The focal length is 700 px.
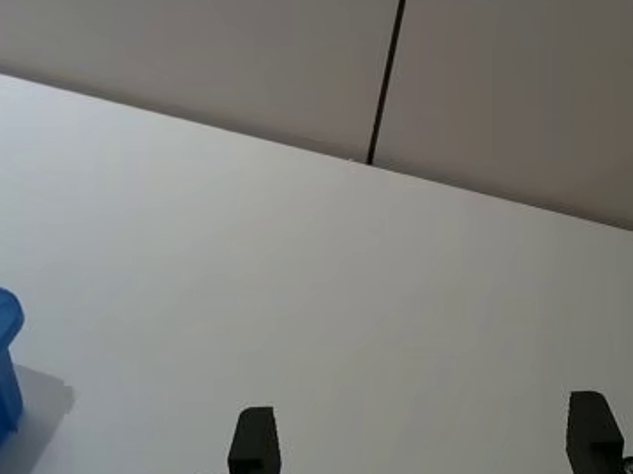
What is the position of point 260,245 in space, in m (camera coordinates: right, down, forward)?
(-0.034, 0.006, 0.442)

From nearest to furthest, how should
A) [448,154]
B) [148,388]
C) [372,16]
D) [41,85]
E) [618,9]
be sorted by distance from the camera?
[148,388] < [618,9] < [372,16] < [448,154] < [41,85]

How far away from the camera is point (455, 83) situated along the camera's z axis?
0.463 metres

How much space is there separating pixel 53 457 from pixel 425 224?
264 millimetres

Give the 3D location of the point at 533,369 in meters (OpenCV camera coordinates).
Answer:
(0.126, 0.077, 0.392)

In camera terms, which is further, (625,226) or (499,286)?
(625,226)

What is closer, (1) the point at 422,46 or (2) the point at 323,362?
(2) the point at 323,362

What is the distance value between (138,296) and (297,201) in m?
0.126

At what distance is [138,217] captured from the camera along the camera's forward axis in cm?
44.8

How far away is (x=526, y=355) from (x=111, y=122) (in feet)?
1.075

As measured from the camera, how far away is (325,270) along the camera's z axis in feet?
1.415

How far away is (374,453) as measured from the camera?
345 mm

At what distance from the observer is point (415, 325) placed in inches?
16.05

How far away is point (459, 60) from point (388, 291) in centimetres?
16.1

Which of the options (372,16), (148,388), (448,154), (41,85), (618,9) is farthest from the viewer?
(41,85)

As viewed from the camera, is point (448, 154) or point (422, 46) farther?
point (448, 154)

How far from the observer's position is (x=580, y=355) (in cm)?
40.2

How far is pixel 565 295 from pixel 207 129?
28.0cm

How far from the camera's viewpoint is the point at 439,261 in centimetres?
44.8

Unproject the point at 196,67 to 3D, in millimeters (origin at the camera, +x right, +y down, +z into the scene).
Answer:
(-84, -120, 508)

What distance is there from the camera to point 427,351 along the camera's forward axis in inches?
15.52

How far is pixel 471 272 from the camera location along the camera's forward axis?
44.4 centimetres

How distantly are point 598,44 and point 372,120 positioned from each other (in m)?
0.162
